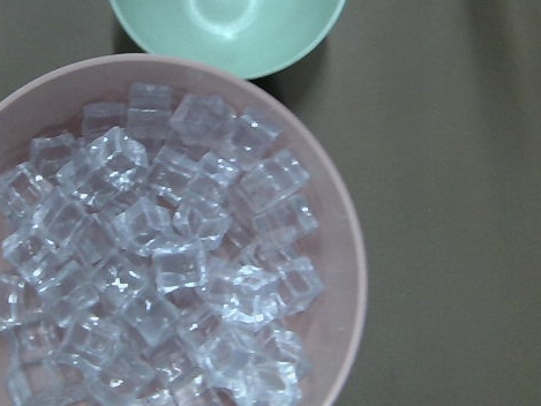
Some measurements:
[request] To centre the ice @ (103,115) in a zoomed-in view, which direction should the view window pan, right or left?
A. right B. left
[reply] B.
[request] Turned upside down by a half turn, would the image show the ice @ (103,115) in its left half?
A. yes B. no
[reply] B.
